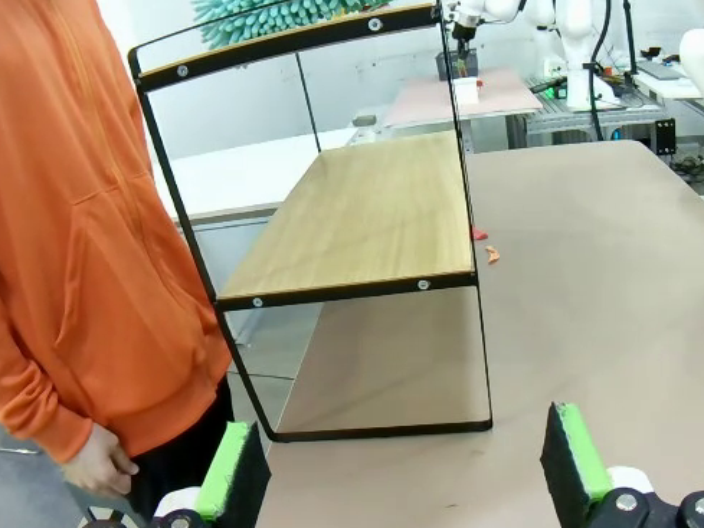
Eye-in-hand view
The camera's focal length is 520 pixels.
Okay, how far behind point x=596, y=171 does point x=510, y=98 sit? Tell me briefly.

Around 1.013 m deeper.

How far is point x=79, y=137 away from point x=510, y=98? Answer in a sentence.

My estimate is 1.729 m.

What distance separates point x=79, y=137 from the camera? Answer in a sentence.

I'd estimate 0.533 m.

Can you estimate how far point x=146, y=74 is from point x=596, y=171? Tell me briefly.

About 0.826 m apart.

